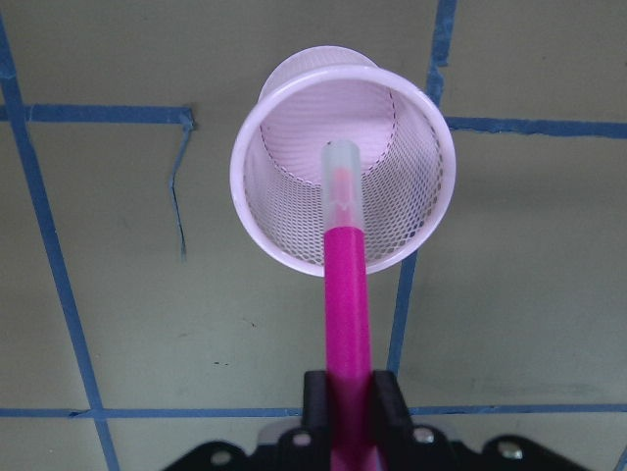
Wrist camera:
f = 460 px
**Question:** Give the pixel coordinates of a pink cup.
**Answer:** (417, 195)

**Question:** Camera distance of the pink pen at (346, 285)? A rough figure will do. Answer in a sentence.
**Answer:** The camera depth at the pink pen at (346, 285) is 0.16 m.

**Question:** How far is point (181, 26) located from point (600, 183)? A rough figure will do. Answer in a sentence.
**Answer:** The estimated distance from point (600, 183) to point (181, 26) is 0.27 m.

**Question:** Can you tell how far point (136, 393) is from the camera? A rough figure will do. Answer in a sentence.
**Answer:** Point (136, 393) has a depth from the camera of 0.37 m.

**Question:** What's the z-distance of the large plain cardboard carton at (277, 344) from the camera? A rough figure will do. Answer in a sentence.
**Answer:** I'd need a view that shows the large plain cardboard carton, and this one doesn't.

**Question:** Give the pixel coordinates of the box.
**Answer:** I can't see the box here.

